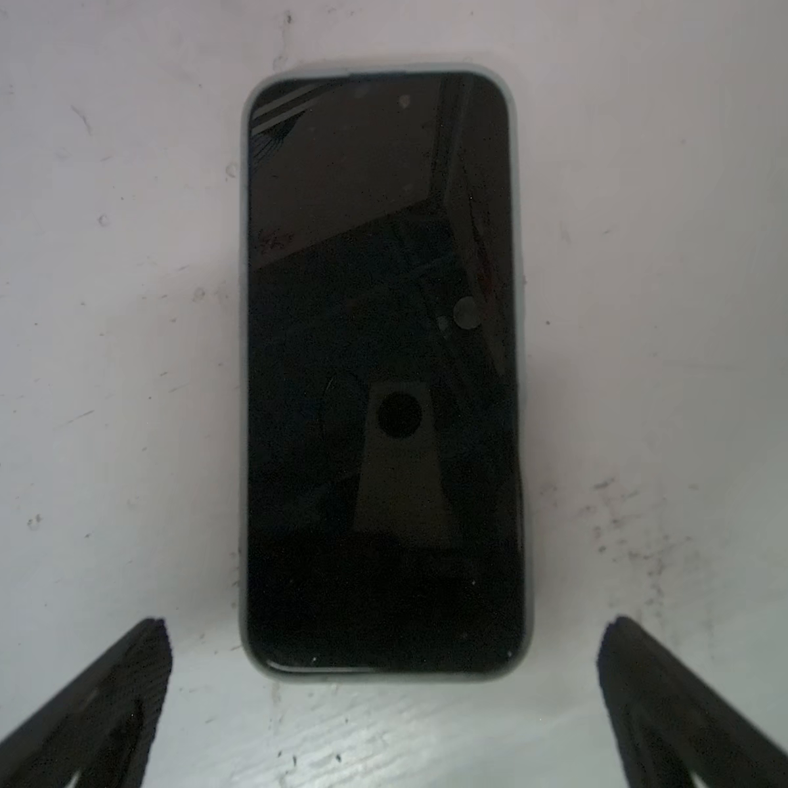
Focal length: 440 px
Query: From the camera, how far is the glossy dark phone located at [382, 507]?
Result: 113 mm
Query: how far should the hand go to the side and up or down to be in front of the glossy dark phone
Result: 0 mm to the right; 11 mm up
